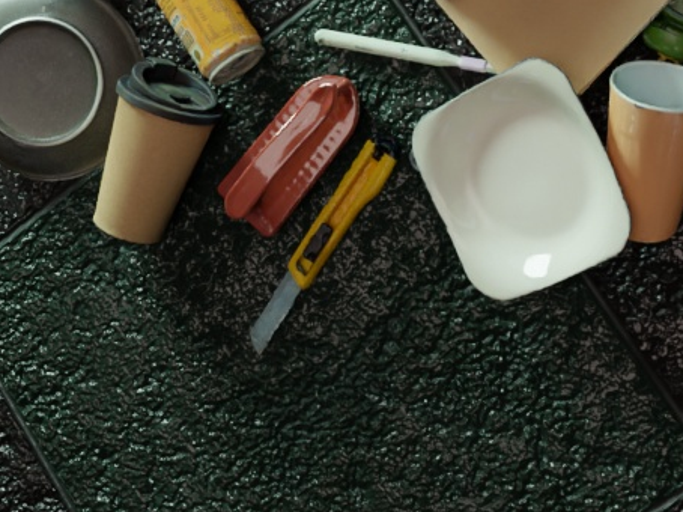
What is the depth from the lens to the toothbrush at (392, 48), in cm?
114.2
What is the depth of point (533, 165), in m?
1.054
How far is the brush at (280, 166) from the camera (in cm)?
114.1
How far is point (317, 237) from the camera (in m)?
1.150
